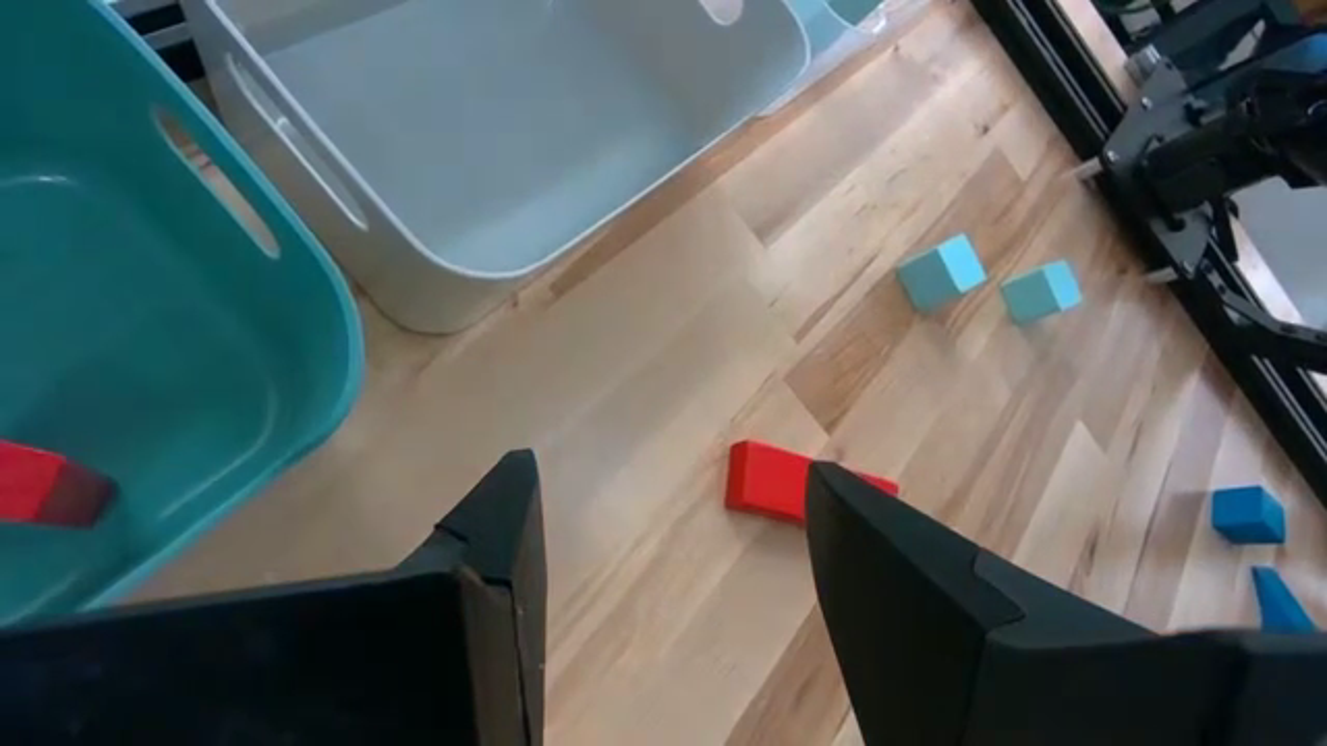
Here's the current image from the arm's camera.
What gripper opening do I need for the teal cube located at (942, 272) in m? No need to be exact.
0.03 metres
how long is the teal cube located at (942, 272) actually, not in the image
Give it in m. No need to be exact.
0.04 metres
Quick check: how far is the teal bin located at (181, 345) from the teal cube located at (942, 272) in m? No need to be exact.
0.34 metres
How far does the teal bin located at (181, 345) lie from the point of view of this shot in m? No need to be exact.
0.21 metres
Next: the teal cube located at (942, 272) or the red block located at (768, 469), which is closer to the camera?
the red block
